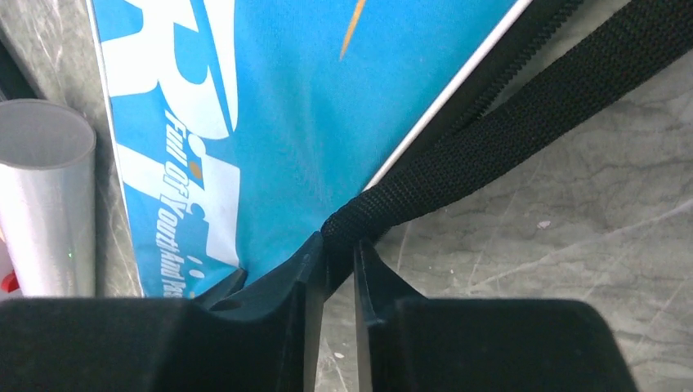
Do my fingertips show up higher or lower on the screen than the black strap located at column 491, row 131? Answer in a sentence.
The fingertips are lower in the photo.

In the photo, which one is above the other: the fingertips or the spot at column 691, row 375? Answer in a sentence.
The fingertips appear above the spot at column 691, row 375 in the photo.

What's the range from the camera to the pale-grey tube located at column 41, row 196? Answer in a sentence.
The depth at the pale-grey tube located at column 41, row 196 is 25.9 cm.

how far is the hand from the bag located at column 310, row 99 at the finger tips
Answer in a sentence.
Measured from the fingertips, the bag located at column 310, row 99 is 6.1 cm away.

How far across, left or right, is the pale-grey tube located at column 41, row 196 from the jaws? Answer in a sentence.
The side-to-side move that centers the gripper on the pale-grey tube located at column 41, row 196 is 22.5 cm left.

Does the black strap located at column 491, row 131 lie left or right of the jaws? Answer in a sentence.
Horizontally, the black strap located at column 491, row 131 is offset from the gripper to the right.

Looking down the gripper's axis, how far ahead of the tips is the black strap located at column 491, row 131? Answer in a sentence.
Measured along the approach axis, the fingertips are short of the black strap located at column 491, row 131 by 1.0 cm.

